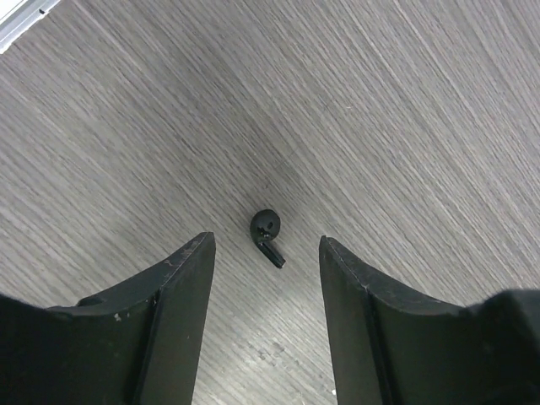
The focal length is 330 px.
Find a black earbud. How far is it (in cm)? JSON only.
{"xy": [265, 225], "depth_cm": 16.4}
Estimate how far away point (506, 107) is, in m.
0.188
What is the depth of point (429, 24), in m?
0.173
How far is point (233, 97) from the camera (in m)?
0.160
